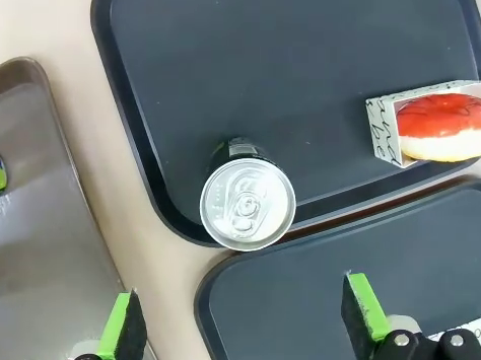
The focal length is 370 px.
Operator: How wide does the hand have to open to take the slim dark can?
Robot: Just about 52mm.
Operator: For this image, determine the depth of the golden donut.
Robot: 210mm, roughly.
